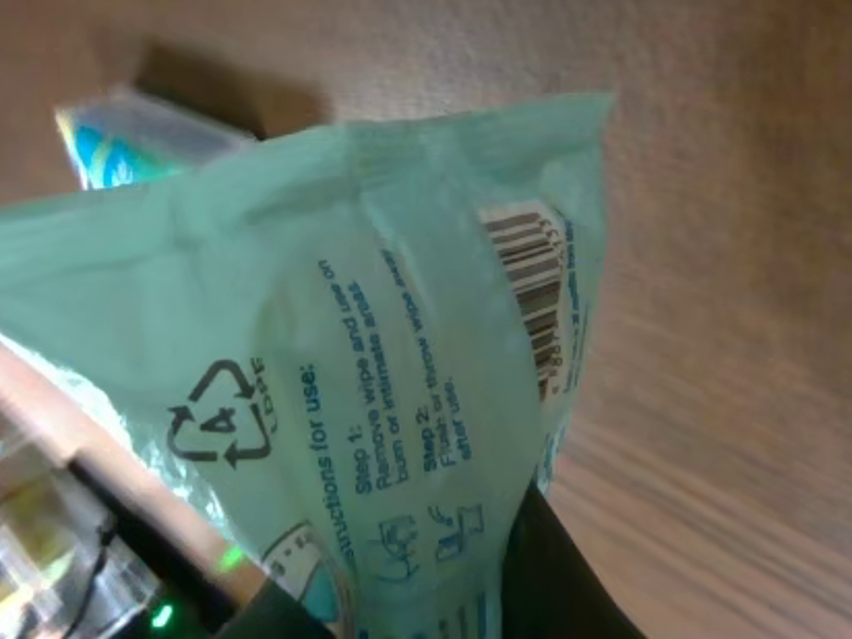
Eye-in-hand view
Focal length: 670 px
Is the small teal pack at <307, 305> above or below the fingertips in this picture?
above
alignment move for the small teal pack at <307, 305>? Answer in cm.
1.2 cm to the left, 4.0 cm up
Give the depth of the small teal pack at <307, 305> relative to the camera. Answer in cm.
approximately 6.7 cm
